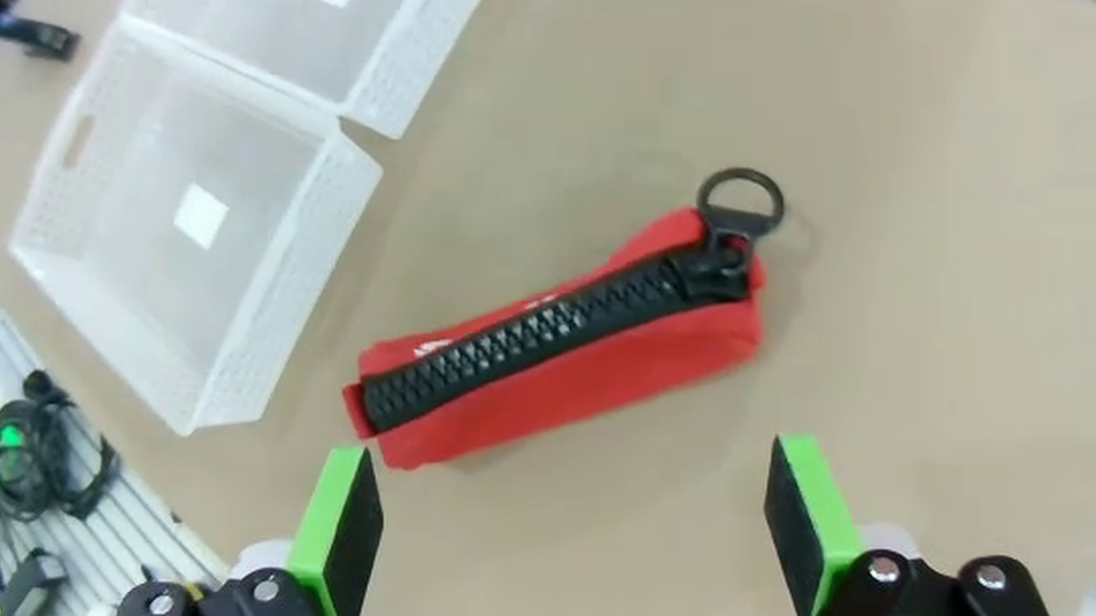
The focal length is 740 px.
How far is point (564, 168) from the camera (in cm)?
43.9
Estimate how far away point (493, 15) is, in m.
0.48
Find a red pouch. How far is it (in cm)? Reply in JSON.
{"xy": [663, 318], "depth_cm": 30.7}
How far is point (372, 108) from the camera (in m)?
0.43
